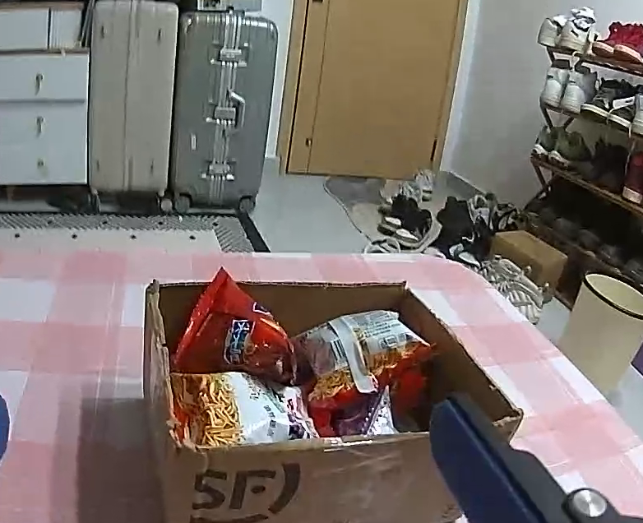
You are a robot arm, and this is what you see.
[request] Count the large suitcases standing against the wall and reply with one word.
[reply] Two
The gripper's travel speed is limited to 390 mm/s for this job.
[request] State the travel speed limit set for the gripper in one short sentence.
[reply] The gripper's travel speed limit is 390 mm/s.
[request] which is deeper the red bag at pixel [232, 335] or the cream bin at pixel [605, 330]
[reply] the cream bin
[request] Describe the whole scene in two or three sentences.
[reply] An open cardboard box holding several packaged snacks sits on a table with a pink and white checked cloth. Behind it are suitcases, a white set of drawers and a closed wooden door. Shoes are scattered on the floor and lined up on a rack to the right, near a cream bin.
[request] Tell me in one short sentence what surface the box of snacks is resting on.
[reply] The box is on a table covered with a pink and white checked cloth.
